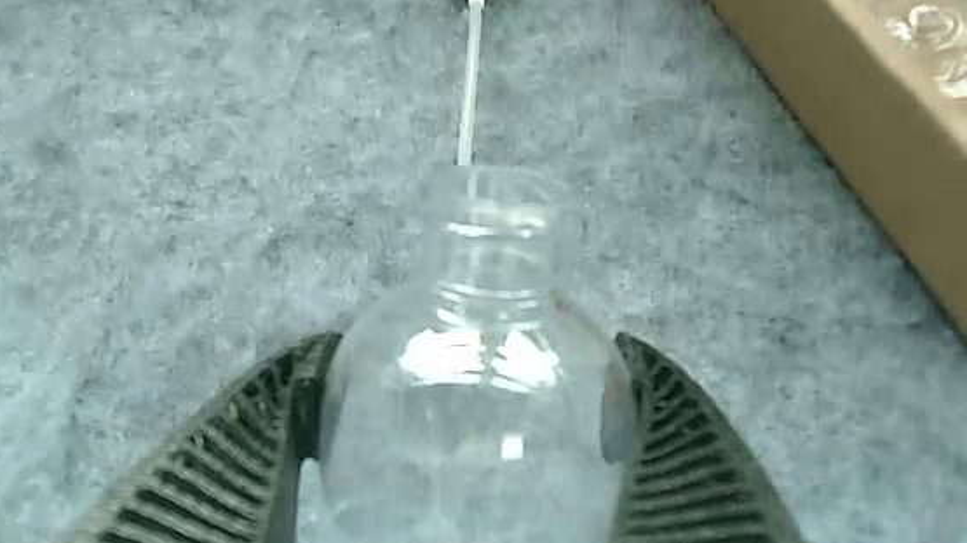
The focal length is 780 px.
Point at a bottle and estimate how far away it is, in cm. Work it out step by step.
Pixel: (476, 416)
Edge pixels: (324, 395), (629, 395)
Size in pixels = 629 - 324 = 305 px
Real size ≈ 4.4 cm
Depth = focal length × real size / size in pixels = 780 × 4.4 / 305 = 11.3 cm
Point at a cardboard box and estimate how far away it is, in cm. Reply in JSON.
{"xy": [880, 115], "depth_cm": 15.8}
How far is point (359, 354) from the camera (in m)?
0.12
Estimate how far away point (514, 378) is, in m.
0.11
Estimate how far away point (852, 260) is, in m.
0.18
